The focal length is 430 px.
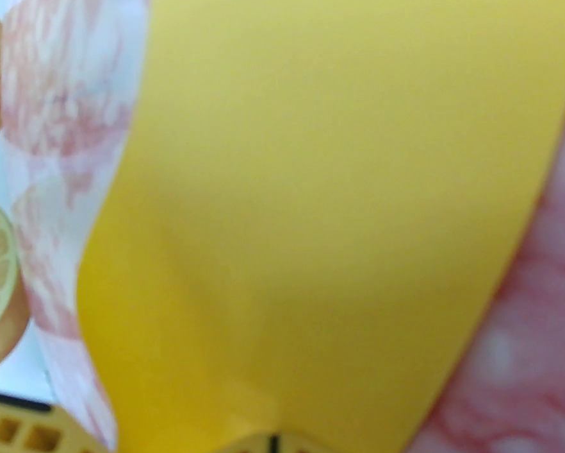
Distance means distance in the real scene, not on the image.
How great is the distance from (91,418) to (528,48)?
0.383m

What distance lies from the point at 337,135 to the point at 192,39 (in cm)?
4.6

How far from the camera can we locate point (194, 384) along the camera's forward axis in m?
0.104

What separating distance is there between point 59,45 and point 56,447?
0.186 meters

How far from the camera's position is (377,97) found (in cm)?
5.6

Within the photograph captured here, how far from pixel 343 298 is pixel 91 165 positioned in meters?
0.132

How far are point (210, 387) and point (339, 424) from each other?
1.59 inches

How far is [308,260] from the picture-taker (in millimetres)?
72

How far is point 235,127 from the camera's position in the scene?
0.263ft

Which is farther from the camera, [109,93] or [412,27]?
[109,93]

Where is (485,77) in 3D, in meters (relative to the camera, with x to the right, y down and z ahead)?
(0.024, -0.018, 0.044)

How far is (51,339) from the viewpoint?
38.5cm

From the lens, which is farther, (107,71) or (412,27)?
(107,71)

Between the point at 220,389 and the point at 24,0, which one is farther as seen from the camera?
the point at 24,0

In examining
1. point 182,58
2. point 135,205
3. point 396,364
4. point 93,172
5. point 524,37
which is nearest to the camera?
point 524,37

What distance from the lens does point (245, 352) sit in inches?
3.55

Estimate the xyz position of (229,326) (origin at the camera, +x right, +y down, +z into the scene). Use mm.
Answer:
(-12, 22, 93)

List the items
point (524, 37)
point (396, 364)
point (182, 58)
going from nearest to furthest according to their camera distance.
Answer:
point (524, 37), point (396, 364), point (182, 58)

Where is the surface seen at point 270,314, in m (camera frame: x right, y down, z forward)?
(-0.002, 0.017, 0.082)

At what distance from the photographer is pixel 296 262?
74 mm

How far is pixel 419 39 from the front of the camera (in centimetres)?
4.9

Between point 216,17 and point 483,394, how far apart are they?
83mm

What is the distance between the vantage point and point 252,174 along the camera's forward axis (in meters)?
0.079
